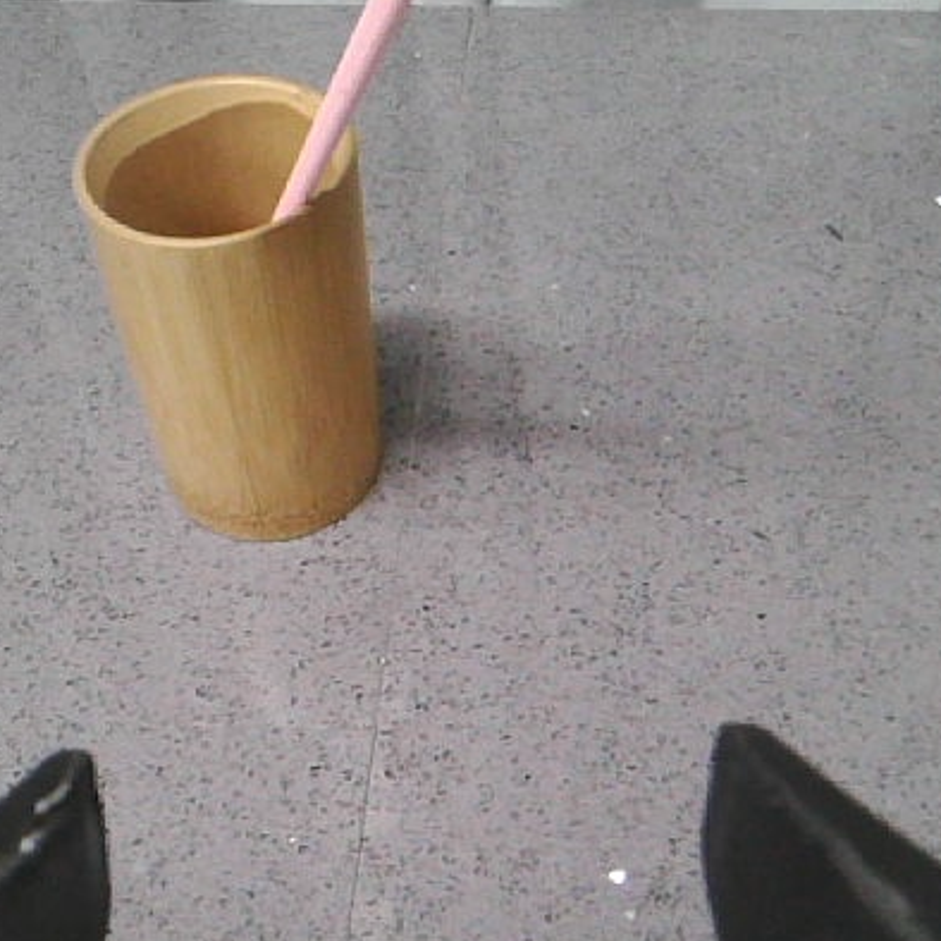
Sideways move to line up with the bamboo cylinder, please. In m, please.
0.047 left
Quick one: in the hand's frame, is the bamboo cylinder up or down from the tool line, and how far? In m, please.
0.007 up
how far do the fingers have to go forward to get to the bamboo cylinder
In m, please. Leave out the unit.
0.223
